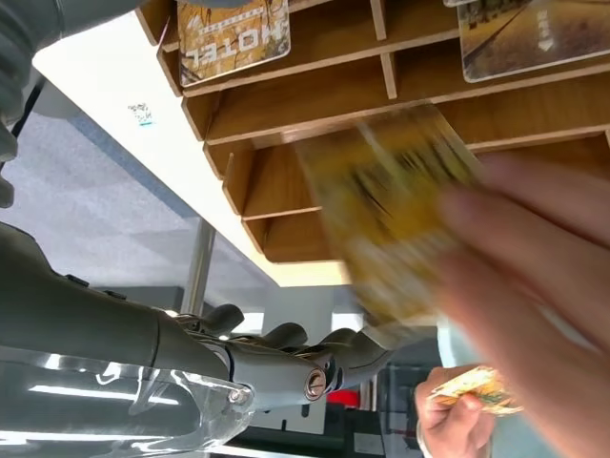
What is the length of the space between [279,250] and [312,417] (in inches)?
34.84

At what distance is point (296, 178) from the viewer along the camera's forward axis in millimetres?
250

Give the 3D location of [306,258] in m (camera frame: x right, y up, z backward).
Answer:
(0.001, -0.018, -0.257)

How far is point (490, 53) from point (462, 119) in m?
0.048

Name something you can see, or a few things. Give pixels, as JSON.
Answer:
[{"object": "yellow card", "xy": [389, 201]}]

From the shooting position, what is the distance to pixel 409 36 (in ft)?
0.567

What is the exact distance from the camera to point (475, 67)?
6.28 inches

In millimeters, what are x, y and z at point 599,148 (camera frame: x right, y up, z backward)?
(148, 40, -219)

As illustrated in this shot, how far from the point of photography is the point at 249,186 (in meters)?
0.262

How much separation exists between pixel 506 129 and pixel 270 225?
0.477ft

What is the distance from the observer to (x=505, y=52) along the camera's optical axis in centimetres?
15.6

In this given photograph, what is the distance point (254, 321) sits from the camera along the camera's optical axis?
313.3cm

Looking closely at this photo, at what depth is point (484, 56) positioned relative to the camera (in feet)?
0.520

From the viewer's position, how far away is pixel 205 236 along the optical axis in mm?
1528
